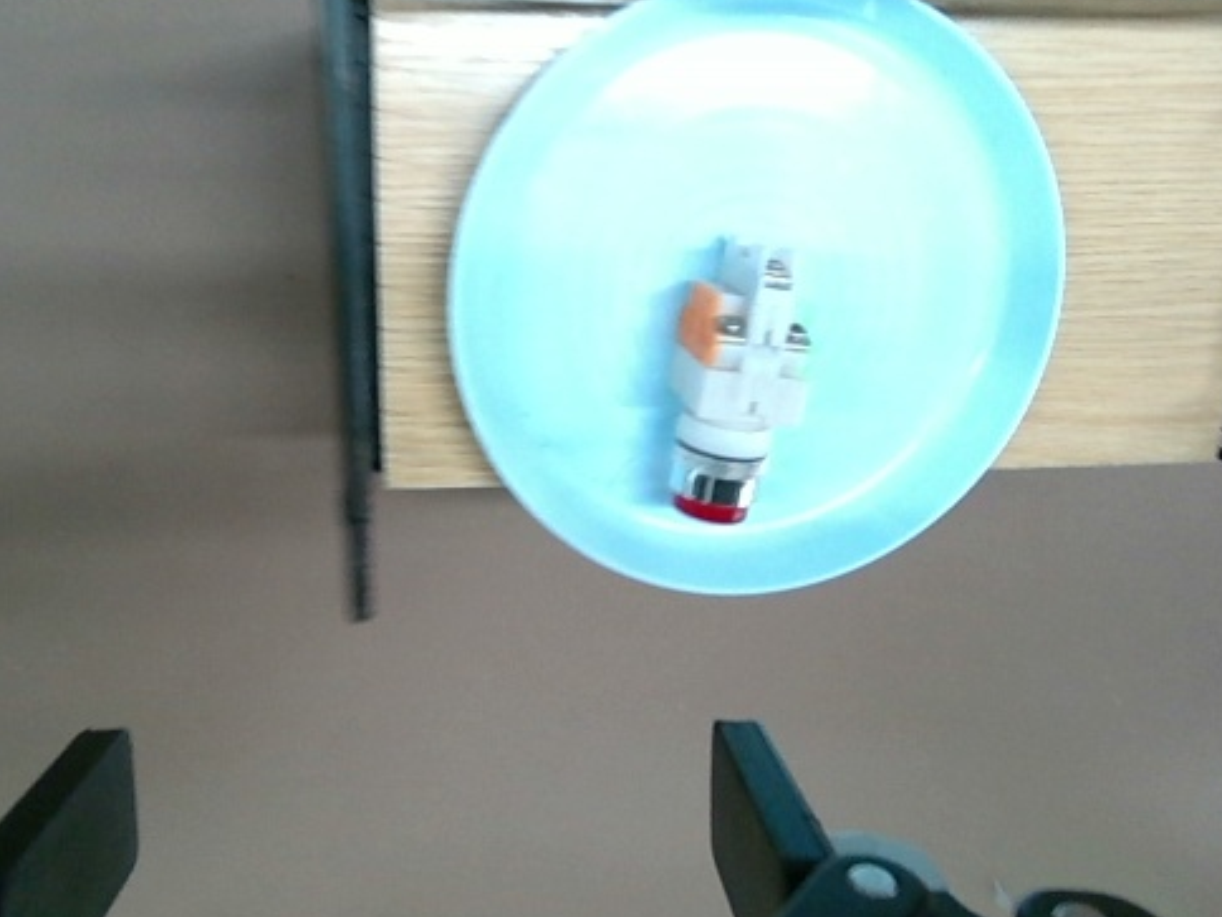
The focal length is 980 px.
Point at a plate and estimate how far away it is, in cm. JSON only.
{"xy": [811, 112], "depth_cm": 28.8}
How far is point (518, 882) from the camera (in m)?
0.549
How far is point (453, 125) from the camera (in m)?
0.282
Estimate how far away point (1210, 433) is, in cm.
33.5
